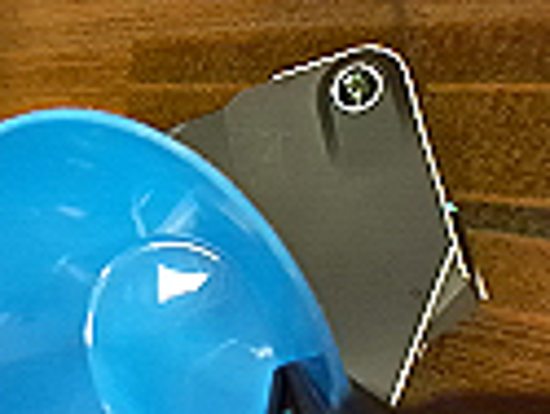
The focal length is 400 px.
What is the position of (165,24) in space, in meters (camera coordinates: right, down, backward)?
(-0.248, -0.413, -0.881)

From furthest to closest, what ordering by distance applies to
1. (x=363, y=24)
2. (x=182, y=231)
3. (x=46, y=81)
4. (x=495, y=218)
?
(x=46, y=81) > (x=363, y=24) > (x=495, y=218) > (x=182, y=231)

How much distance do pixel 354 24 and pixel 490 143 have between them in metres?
0.32

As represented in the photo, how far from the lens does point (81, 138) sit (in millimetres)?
126

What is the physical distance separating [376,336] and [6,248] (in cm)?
38.6

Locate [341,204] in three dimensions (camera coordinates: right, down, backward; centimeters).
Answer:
(7.8, -0.3, -48.0)

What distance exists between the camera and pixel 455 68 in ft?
2.25

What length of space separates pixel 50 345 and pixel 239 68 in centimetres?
73.6

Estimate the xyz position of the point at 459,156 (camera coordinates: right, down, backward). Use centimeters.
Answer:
(30.4, -8.4, -68.1)

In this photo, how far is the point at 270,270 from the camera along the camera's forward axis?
0.13 meters

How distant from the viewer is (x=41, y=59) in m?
1.01

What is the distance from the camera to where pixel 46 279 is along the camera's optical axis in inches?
6.50

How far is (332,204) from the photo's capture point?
48.4cm

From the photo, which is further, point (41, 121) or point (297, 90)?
point (297, 90)

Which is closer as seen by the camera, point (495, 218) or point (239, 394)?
point (239, 394)

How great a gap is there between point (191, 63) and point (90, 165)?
30.83 inches

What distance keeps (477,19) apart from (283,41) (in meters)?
0.33

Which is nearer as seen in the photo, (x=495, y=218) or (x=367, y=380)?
(x=367, y=380)

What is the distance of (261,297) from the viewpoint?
0.15 m

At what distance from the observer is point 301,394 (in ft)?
0.31

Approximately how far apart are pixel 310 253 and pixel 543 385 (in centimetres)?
45.4

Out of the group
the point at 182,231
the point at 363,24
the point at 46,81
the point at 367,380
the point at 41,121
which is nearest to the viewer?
the point at 41,121

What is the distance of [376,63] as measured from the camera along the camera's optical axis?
18.82 inches
